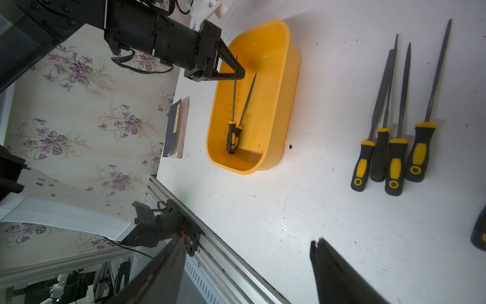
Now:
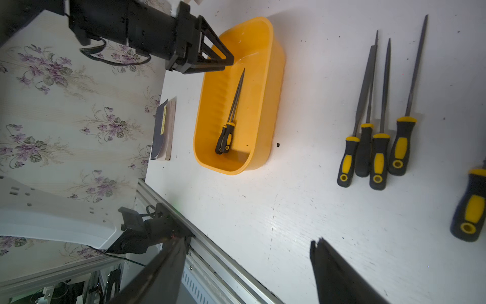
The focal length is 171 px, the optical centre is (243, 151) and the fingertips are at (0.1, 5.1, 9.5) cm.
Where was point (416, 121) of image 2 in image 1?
[436, 127]
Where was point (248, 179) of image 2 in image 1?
[259, 179]
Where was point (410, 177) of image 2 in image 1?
[429, 184]
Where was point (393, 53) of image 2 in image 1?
[413, 57]
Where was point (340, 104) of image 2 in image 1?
[356, 108]
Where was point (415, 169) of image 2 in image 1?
[434, 175]
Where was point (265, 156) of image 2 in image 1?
[277, 157]
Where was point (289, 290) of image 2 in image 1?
[297, 292]
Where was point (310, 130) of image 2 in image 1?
[323, 133]
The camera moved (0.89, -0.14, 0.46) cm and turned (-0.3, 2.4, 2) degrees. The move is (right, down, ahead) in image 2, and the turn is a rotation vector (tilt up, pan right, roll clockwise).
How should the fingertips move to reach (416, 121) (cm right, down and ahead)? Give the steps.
Match in image 1: (436, 127)
Lens distortion: small
Corrected for the turn = (436, 127) rotated by (0.3, -2.4, -2) degrees = (420, 121)
Shift in x = 420 - 416 = 4 px, too small to triangulate
Depth: about 18.3 cm
Right of the camera: about 18.6 cm
Down from the camera: about -3.0 cm
From the fingertips = (right, down, depth) - fingertips = (18.6, -3.0, 18.3) - (0.1, 5.1, 9.5) = (18.5, -8.1, 8.8) cm
If I closed now, would that point be between the fingertips? no
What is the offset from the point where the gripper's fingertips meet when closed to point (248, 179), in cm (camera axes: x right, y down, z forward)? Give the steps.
Match in image 1: (259, 179)
Lens distortion: small
Corrected for the turn = (259, 179) rotated by (0.3, -2.4, -2) degrees = (253, 178)
Shift in x = 253 - 248 = 5 px, too small to triangulate
Depth: about 32.7 cm
Right of the camera: about 1.0 cm
Down from the camera: about 5.1 cm
From the fingertips = (right, down, depth) - fingertips = (1.0, 5.1, 32.7) - (0.1, 5.1, 9.5) = (0.9, 0.0, 23.2) cm
If I closed now, would that point be between the fingertips? no
